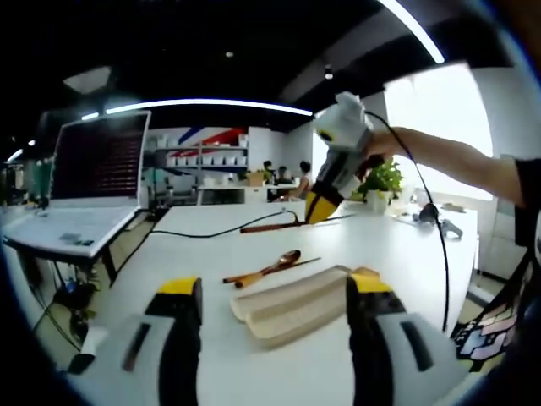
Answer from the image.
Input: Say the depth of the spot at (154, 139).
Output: 4049 mm
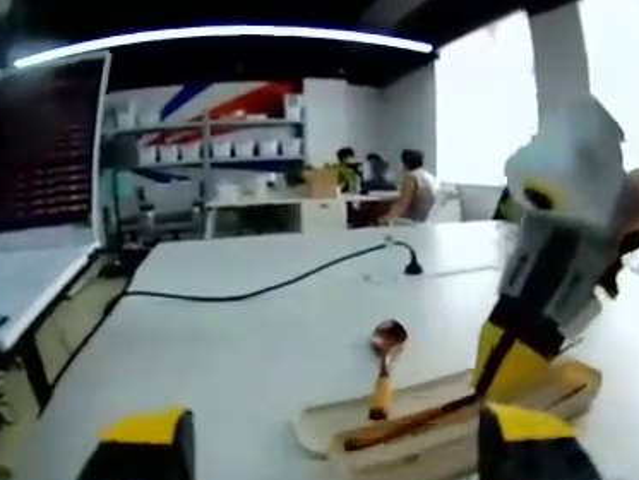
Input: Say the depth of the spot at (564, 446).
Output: 69 mm
